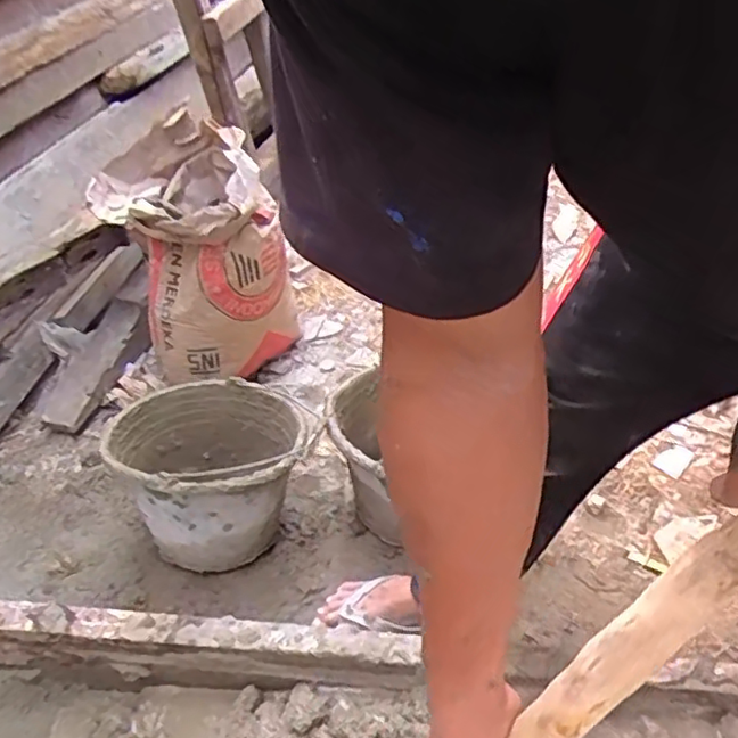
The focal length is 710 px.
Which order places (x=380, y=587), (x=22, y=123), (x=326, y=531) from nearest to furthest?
(x=380, y=587) < (x=326, y=531) < (x=22, y=123)

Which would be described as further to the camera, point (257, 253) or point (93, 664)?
point (257, 253)

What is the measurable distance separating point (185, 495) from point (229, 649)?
227mm

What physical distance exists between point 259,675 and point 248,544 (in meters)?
0.25

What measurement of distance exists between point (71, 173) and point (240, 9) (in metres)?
0.56

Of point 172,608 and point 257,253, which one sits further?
point 257,253

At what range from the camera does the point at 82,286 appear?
5.474 feet

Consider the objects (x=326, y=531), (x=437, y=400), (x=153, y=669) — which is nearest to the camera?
(x=437, y=400)

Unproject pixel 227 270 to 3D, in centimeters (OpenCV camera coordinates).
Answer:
(-26.4, -18.4, 132.7)

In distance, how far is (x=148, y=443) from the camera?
1208 millimetres

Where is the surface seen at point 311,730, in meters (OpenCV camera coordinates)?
(-0.069, 0.431, 0.849)

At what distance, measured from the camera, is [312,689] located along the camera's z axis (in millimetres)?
890

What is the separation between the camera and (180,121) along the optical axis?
1.39 metres

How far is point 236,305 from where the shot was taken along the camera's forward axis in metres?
1.37

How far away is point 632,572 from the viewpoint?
1142mm

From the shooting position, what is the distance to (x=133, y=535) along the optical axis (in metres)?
1.24

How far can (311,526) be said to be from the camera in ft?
4.04

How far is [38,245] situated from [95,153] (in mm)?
457

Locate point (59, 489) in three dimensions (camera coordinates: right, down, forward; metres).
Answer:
(-0.592, 0.230, 1.363)

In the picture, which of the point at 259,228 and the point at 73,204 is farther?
the point at 73,204

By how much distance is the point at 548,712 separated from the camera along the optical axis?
1.525ft

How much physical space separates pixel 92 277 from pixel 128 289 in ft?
0.61

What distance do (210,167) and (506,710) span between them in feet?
4.06
